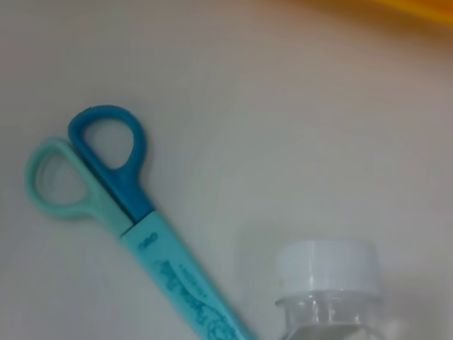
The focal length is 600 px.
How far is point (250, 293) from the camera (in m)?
0.224
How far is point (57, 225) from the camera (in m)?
0.245
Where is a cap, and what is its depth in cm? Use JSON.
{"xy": [315, 265], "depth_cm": 18.1}
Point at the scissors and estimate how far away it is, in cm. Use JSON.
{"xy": [114, 200], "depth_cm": 24.1}
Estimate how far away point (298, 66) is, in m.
0.242
